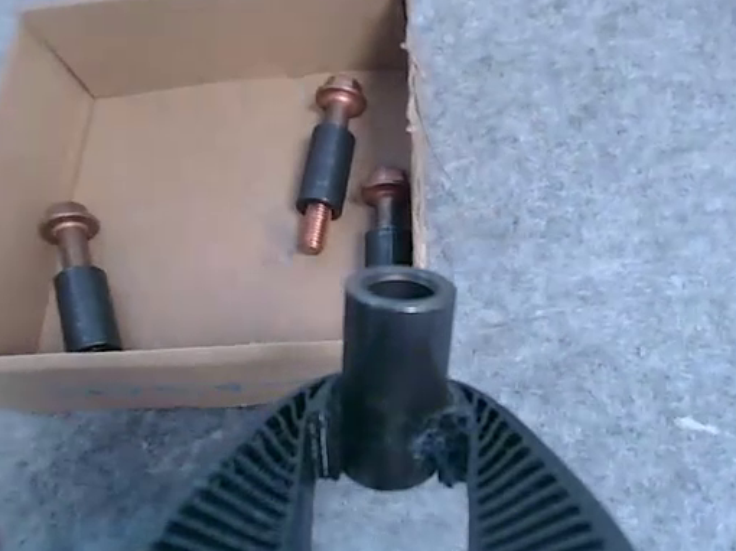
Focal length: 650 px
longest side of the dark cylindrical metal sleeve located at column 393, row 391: 4.0 cm
